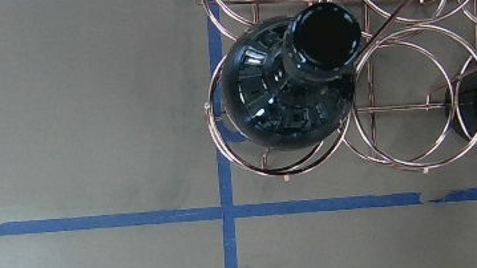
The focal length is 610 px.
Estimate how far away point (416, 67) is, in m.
0.48
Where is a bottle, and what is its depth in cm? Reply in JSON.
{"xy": [295, 93], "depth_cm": 30.0}
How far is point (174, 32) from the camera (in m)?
0.47
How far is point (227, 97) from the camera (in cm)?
33.1
